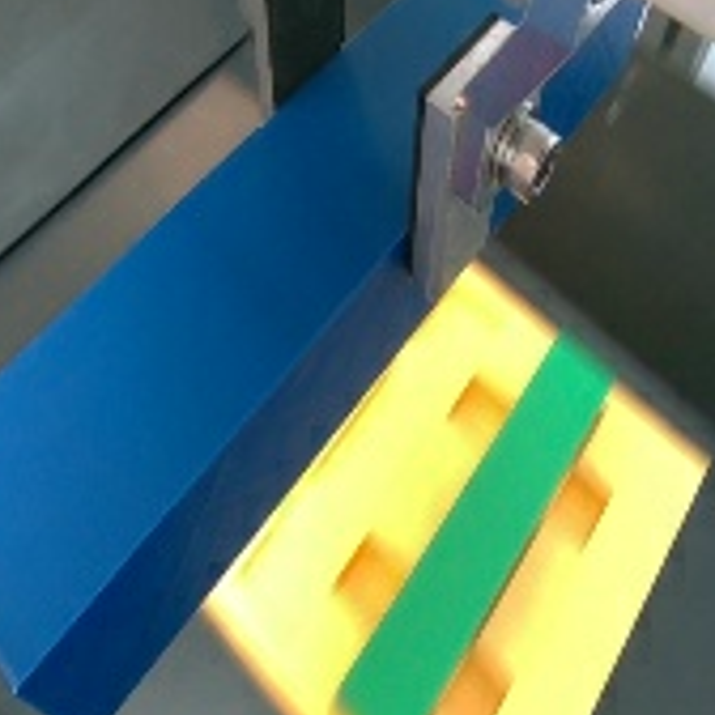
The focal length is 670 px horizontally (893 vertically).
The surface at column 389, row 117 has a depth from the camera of 149 millimeters.
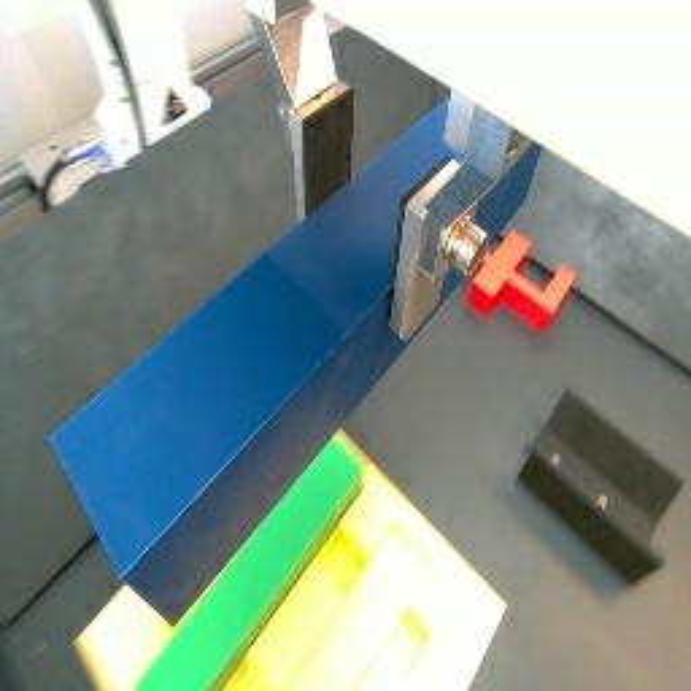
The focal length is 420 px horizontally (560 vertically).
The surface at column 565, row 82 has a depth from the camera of 61 millimeters.
